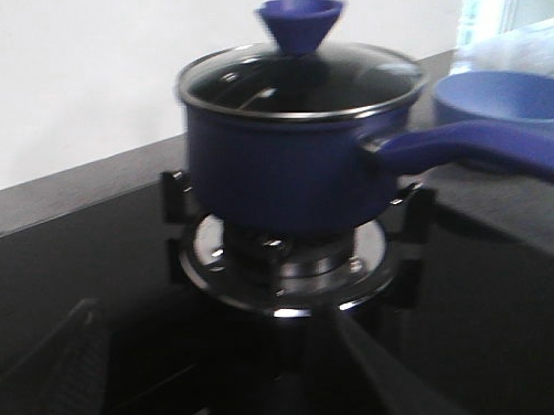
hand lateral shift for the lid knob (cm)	6.0 to the right
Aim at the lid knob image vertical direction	up
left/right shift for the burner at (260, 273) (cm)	4.1 to the right
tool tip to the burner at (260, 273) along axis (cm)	24.3
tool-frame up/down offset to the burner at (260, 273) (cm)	12.3 down
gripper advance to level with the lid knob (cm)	25.2
